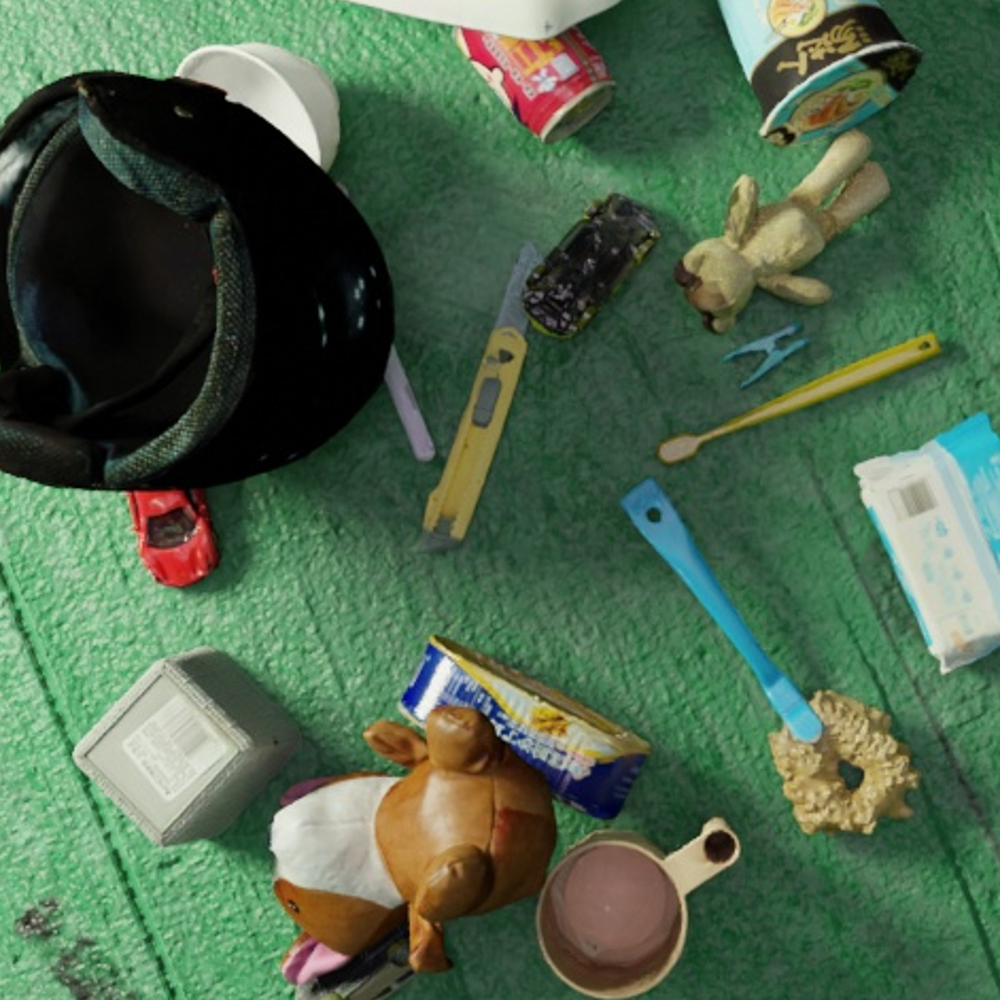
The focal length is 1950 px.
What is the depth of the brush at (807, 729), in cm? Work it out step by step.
Edges: (652, 479), (849, 833)
Physical size parallel to the image plane ≈ 24.3 cm
Apparent size = √((849 − 652)² + (833 − 479)²) = 405 px
Depth = focal length × physical size / apparent size = 1950 × 24.3 / 405 = 117.0 cm
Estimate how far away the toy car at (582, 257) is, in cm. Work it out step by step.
Edges: (642, 204), (534, 327)
Physical size parallel to the image plane ≈ 10.3 cm
Apparent size = √((642 − 534)² + (327 − 204)²) = 164 px
Depth = focal length × physical size / apparent size = 1950 × 10.3 / 164 = 122.5 cm
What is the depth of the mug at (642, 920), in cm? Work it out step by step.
Edges: (557, 861), (737, 861)
Physical size parallel to the image plane ≈ 10.4 cm
Apparent size = 737 − 557 = 180 px
Depth = focal length × physical size / apparent size = 1950 × 10.4 / 180 = 112.7 cm
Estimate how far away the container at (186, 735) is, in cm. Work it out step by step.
Edges: (253, 677), (123, 814)
Physical size parallel to the image plane ≈ 11.0 cm
Apparent size = √((253 − 123)² + (814 − 677)²) = 189 px
Depth = focal length × physical size / apparent size = 1950 × 11.0 / 189 = 113.5 cm
